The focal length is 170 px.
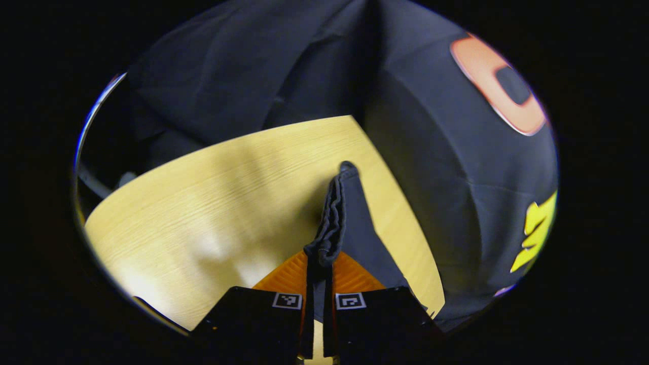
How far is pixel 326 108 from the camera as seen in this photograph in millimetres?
469

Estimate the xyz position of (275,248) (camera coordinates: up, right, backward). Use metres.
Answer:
(-0.098, -0.067, -0.202)

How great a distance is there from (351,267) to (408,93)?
343 mm

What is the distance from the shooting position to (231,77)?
0.344 metres

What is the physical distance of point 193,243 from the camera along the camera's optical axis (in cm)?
14.7

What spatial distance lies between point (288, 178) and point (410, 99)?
292 millimetres

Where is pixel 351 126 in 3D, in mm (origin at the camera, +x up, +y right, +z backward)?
(174, 72, -389)

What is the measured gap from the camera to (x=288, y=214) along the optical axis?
0.756 feet

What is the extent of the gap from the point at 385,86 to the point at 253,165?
0.318 metres

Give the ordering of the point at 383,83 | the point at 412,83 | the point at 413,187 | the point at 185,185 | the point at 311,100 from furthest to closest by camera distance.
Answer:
1. the point at 311,100
2. the point at 413,187
3. the point at 383,83
4. the point at 412,83
5. the point at 185,185

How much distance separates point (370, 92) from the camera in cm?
31.0

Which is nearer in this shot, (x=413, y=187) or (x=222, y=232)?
(x=222, y=232)

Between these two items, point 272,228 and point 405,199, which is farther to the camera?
point 405,199

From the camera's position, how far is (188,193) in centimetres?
16.5

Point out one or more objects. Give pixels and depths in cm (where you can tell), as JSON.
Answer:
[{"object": "table", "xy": [203, 203], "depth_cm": 17.3}, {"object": "jeans", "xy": [354, 223]}]

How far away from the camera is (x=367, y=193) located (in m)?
0.334

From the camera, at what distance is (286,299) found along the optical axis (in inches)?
2.44

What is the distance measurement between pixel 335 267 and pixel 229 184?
7.24 inches
